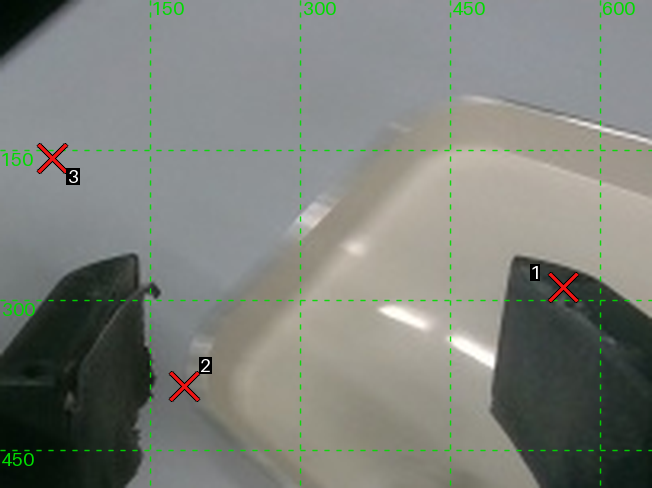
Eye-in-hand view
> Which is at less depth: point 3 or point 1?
Of point 3 and point 1, the one in front from the camera's view is point 1.
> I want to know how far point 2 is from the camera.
In camera coordinates, point 2 has a depth of 9.4 inches.
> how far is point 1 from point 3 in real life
The estimated distance from point 1 to point 3 is 12.7 inches.
